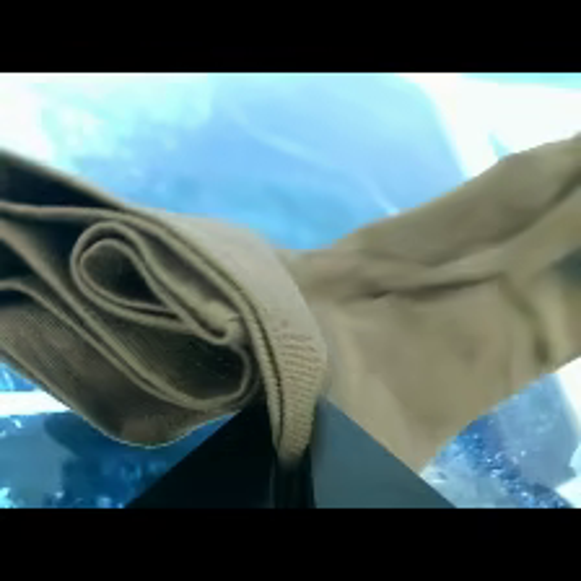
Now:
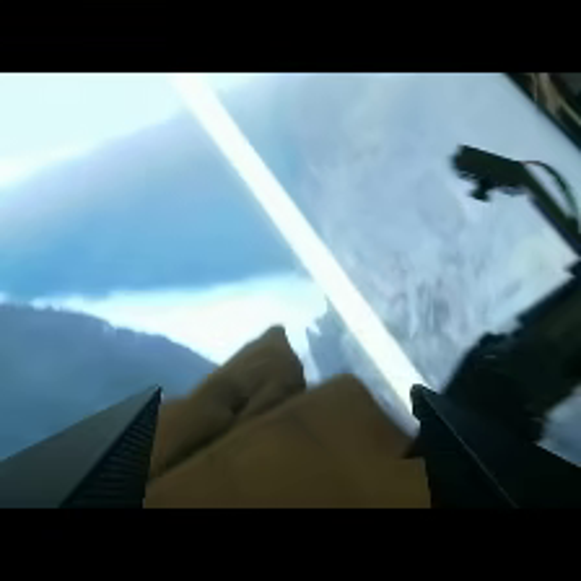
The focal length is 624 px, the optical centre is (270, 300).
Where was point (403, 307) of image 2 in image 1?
out of view
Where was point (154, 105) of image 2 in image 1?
out of view
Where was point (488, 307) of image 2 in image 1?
out of view
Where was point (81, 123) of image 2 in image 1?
out of view
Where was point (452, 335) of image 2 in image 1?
out of view
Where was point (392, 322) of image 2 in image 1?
out of view
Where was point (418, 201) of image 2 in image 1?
out of view
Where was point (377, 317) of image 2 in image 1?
out of view
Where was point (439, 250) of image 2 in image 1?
out of view
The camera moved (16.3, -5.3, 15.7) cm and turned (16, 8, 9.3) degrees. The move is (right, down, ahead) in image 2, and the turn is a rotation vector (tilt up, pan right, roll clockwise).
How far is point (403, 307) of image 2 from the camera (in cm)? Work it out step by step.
In image 1: out of view, so can't triangulate
Depth ≈ 50.7 cm
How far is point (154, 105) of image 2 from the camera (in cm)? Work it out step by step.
In image 1: out of view, so can't triangulate
Depth ≈ 55.5 cm
